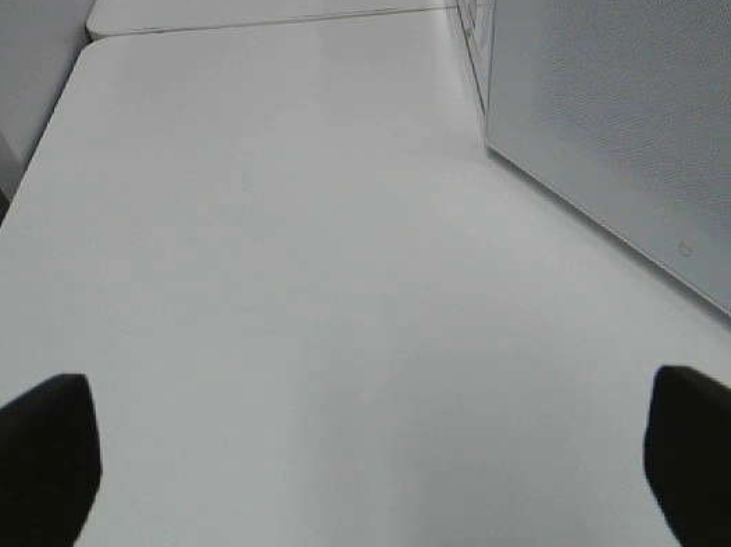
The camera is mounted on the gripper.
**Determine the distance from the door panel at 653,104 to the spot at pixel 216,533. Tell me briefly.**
About 31.5 cm, straight-line.

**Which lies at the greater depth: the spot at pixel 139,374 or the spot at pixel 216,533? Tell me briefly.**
The spot at pixel 139,374 is further away.

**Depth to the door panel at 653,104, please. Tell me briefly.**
Looks like 36.4 cm.

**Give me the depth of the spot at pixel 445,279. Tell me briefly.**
Estimated at 43.6 cm.

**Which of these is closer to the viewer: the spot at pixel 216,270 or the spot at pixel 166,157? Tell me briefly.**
The spot at pixel 216,270 is nearer the lens.

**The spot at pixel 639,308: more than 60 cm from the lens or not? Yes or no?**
No

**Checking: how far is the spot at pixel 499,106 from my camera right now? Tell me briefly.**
Maybe 47.8 cm.

